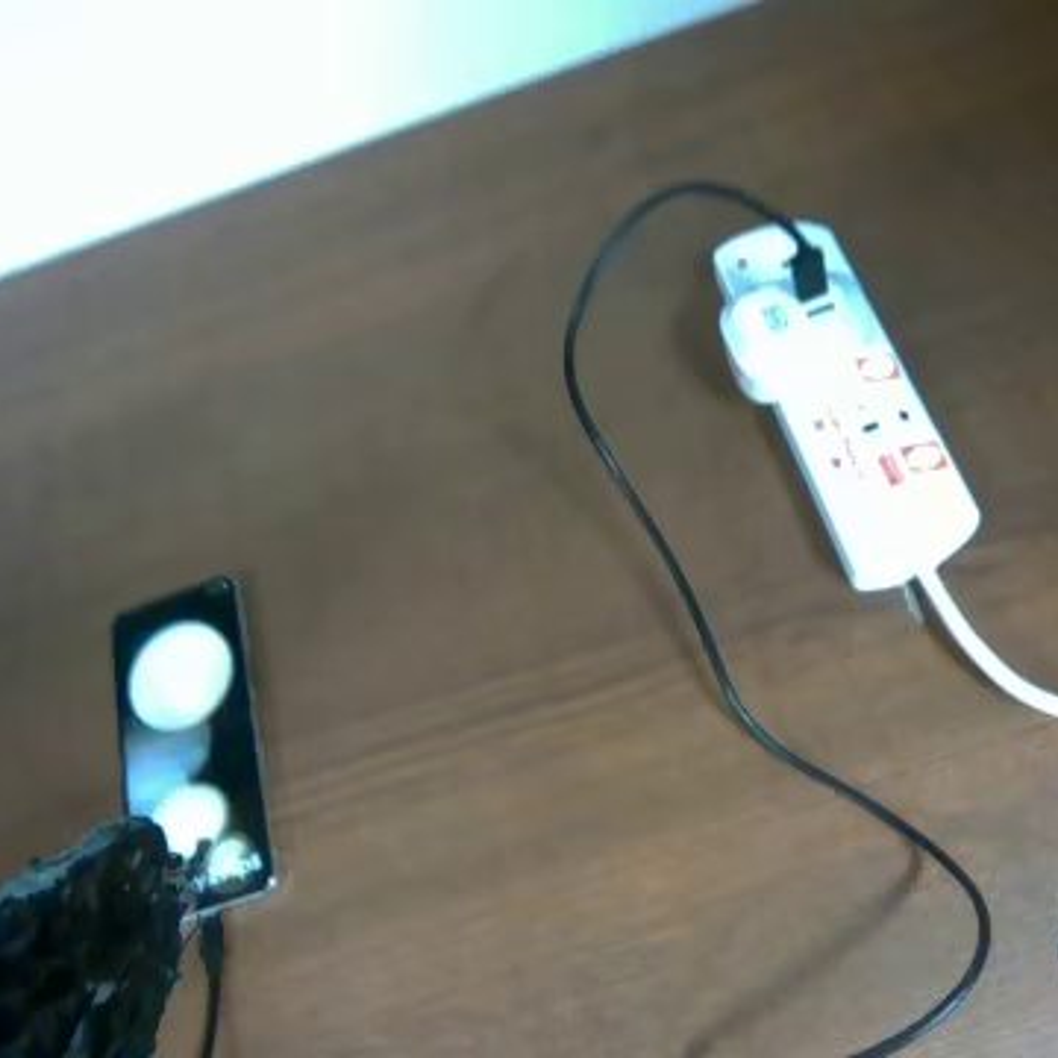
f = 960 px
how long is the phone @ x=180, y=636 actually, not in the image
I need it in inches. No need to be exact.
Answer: Approximately 6 in
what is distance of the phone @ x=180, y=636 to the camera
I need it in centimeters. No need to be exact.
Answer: Approximately 50 cm
